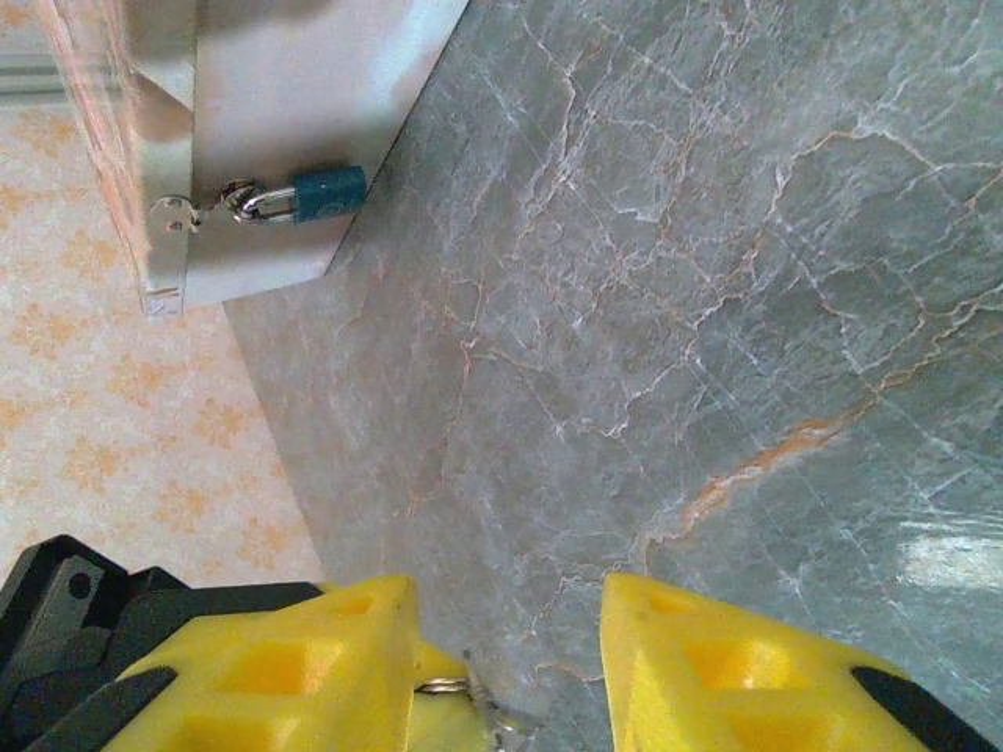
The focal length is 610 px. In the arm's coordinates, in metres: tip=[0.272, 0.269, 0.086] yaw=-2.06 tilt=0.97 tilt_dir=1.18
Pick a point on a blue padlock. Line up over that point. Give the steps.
Blue padlock: at (322, 191)
Where the gripper would land: (783, 445)
Gap right in the picture ~ -0.163 m
Gap up in the picture ~ 0.023 m
Picture right, in the arm's axes = (cos(yaw), sin(yaw)) = (cos(-2.06), sin(-2.06)) = (-0.470, -0.883)
Picture up, in the arm's axes = (-sin(yaw), cos(yaw)) = (0.883, -0.470)
Move = gap right * picture right + gap up * picture up = -0.163 * (-0.470, -0.883) + 0.023 * (0.883, -0.470) = (0.097, 0.133) m
New position = tip + move = (0.272, 0.269) + (0.097, 0.133) = (0.369, 0.402) m
Length of the move = sqrt(0.097**2 + 0.133**2) = 0.165 m
Lined up already (within 0.02 m)? 0.165 >= 0.02, so no
